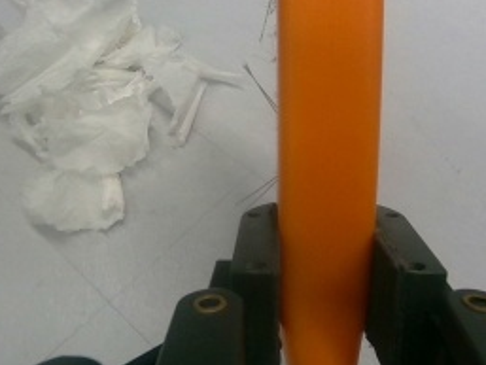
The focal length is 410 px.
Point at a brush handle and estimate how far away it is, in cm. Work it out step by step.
Location: (329, 131)
Edges: (278, 215), (375, 215)
Size in pixels = 375 - 278 = 97 px
Actual size ≈ 2.1 cm
Depth = focal length * actual size / size in pixels = 410 * 2.1 / 97 = 8.9 cm
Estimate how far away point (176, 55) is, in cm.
25.7
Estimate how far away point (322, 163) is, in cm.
8.7
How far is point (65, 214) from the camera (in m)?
0.20
